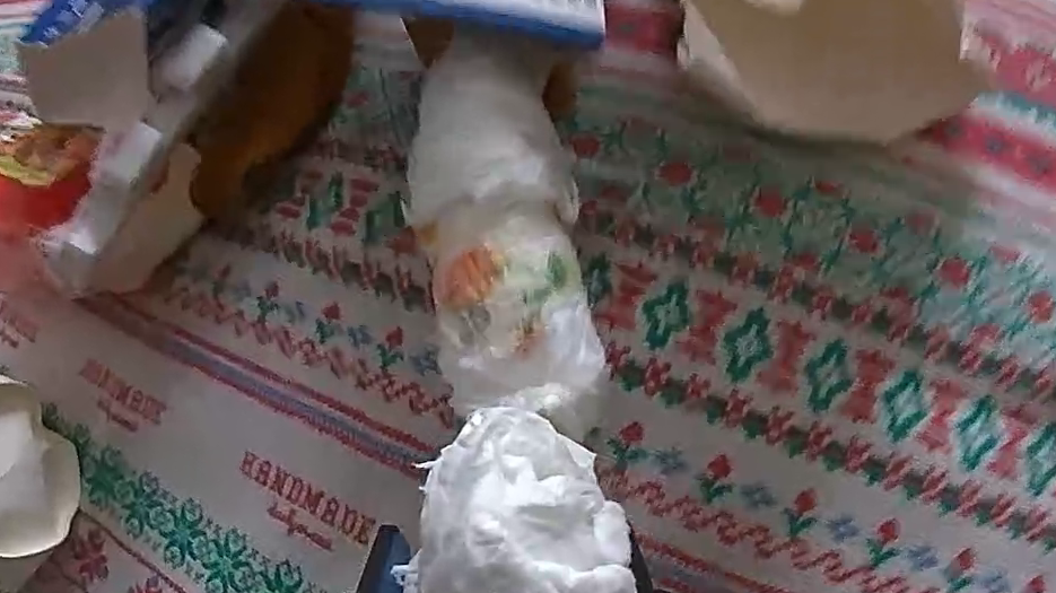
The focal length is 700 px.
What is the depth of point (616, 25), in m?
0.156
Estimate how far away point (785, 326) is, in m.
0.134
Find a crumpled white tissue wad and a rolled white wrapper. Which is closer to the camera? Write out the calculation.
Crumpled white tissue wad: at (521, 543), depth ≈ 8.9 cm
Rolled white wrapper: at (509, 272), depth ≈ 11.7 cm
Comparison: 8.9 < 11.7
Answer: crumpled white tissue wad
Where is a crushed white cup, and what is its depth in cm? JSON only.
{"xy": [826, 24], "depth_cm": 10.6}
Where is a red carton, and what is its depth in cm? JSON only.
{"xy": [24, 193], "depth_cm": 14.9}
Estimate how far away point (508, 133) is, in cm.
12.2
